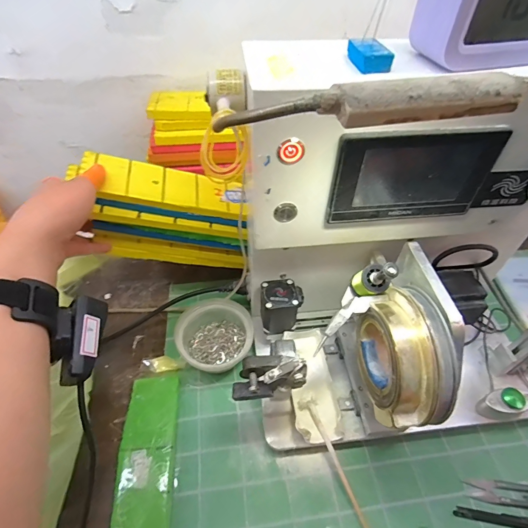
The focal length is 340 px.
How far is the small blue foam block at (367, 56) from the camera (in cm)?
25.5
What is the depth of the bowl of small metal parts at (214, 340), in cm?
45.8
